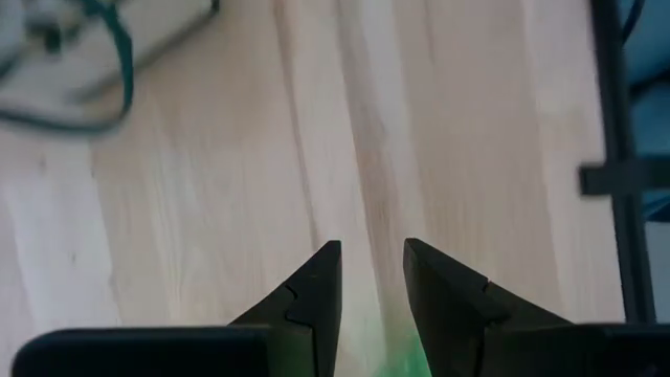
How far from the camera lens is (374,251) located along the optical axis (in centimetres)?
28.1

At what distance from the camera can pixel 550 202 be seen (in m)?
0.263

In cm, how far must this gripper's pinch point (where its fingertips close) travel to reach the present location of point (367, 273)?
18.0

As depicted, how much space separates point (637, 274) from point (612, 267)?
0.018 meters

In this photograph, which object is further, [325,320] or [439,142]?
[439,142]

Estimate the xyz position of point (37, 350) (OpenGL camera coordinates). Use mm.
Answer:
(-32, -17, -36)

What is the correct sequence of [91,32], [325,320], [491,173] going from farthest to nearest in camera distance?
[91,32] > [491,173] > [325,320]

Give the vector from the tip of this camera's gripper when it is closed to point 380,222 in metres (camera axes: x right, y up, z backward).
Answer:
(0.025, -0.006, -0.169)

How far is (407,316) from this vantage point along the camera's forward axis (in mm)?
281

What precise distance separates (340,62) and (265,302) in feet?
0.799

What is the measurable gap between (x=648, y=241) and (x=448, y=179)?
15.8 centimetres

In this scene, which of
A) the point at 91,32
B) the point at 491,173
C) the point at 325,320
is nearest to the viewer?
the point at 325,320

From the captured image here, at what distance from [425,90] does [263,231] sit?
0.580 feet

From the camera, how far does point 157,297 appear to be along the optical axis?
11.97 inches

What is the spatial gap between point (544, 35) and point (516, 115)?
0.064 m

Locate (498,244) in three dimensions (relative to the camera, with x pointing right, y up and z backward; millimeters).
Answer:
(129, -42, -270)

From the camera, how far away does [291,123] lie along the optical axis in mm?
281

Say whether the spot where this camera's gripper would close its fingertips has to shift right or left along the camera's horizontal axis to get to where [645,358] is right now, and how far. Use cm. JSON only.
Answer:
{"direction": "right", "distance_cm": 2.2}

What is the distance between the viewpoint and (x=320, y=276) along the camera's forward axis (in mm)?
78

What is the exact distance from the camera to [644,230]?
0.837 feet

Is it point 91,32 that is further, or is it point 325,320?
point 91,32

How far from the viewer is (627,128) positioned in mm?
254

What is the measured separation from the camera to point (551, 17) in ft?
0.837

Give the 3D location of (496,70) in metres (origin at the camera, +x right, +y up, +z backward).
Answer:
(0.124, 0.094, -0.262)

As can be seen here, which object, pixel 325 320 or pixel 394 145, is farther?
pixel 394 145

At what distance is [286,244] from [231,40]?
0.582 ft

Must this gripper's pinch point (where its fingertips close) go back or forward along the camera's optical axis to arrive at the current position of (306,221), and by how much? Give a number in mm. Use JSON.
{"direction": "forward", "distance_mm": 176}
